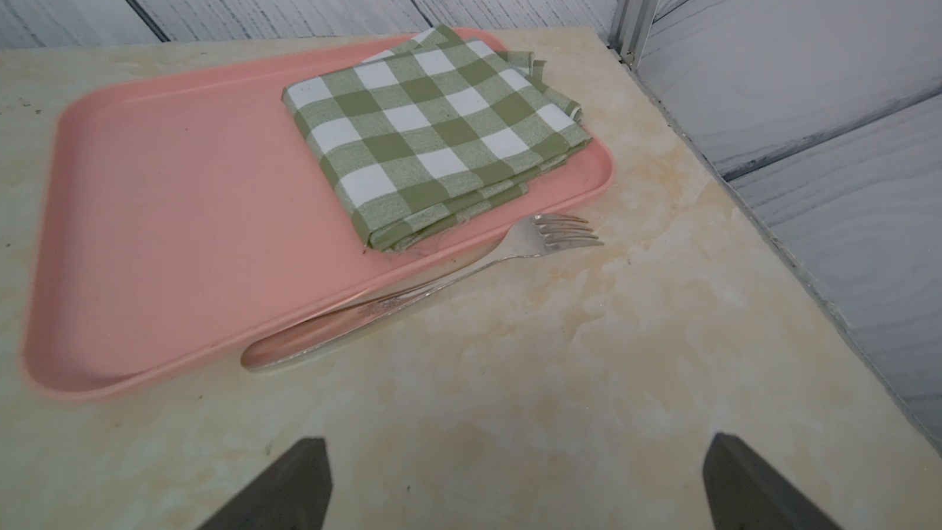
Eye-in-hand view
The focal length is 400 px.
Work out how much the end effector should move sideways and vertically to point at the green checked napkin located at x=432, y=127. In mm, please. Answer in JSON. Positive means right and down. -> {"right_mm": -61, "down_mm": -22}
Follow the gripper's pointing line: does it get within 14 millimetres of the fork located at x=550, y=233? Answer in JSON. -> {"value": false}
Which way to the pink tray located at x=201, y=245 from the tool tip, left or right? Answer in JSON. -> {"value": "left"}
